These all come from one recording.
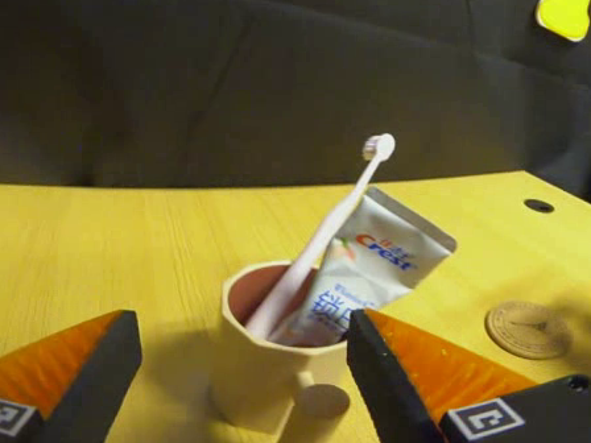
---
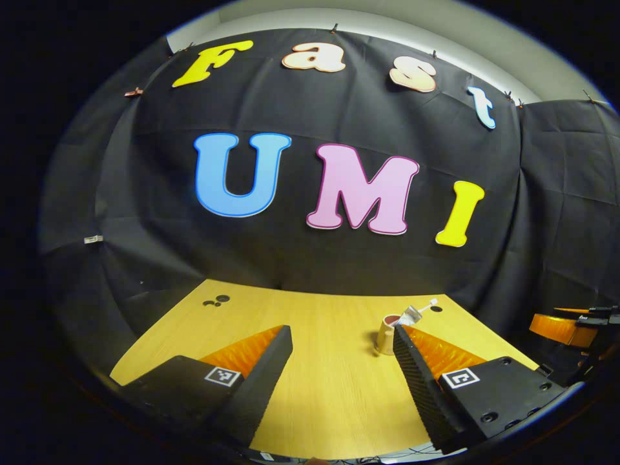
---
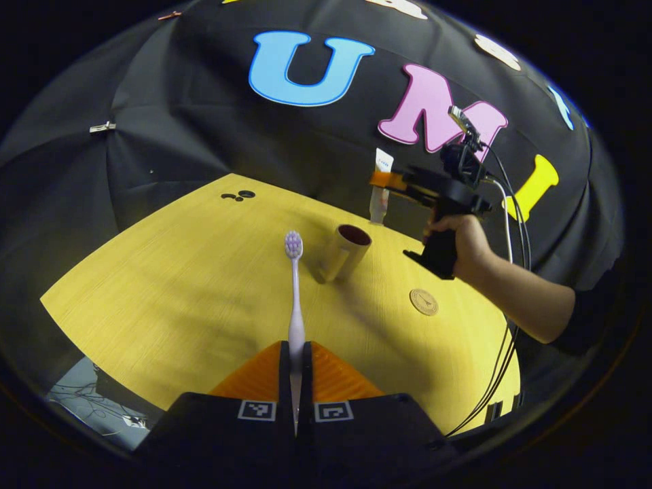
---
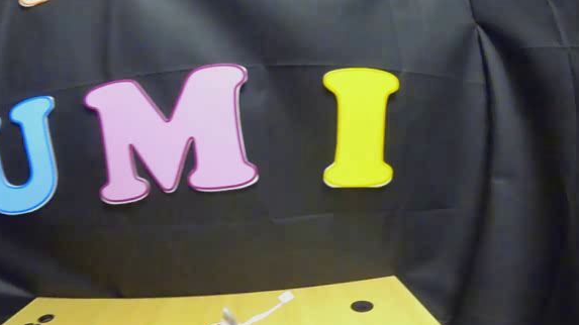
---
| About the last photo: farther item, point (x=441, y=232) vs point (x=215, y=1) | point (x=441, y=232) |
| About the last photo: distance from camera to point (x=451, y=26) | 741mm |
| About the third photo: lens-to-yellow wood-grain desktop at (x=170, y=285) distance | 269mm |
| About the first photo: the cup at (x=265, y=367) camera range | 180mm |
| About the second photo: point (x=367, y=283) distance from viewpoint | 748mm |
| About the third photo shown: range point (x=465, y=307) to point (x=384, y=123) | 610mm |
